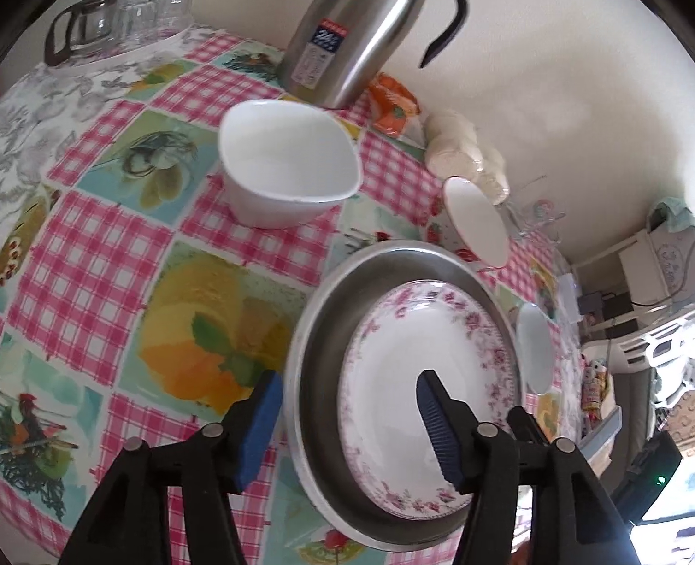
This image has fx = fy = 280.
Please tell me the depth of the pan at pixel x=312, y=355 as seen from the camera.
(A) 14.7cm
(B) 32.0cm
A
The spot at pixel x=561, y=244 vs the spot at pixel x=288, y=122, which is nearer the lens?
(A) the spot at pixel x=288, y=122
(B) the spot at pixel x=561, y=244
A
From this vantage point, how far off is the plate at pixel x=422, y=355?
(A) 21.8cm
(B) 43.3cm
A
